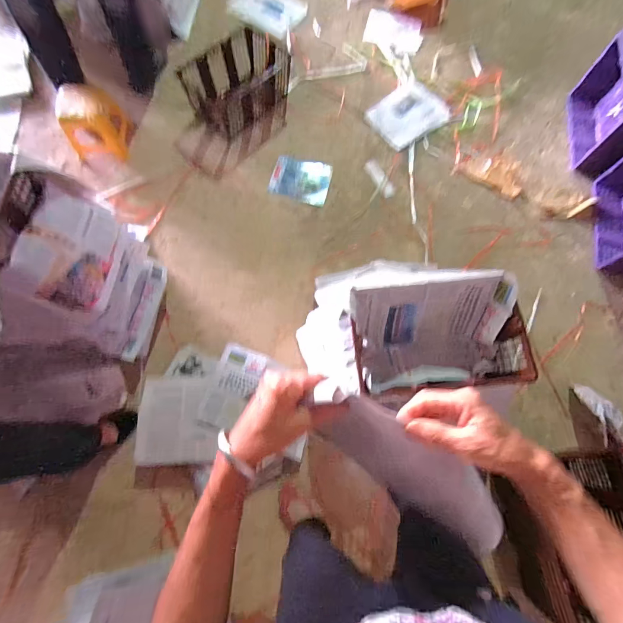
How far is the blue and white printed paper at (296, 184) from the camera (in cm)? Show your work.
Edges: (272, 172), (329, 187)
Real size ≈ 26.6 cm
Apparent size = √((329 − 272)² + (187 − 172)²) = 59 px
Focal length ≈ 340 px
Depth = focal length × real size ÷ apparent size = 340 × 26.6 ÷ 59 = 153.3 cm
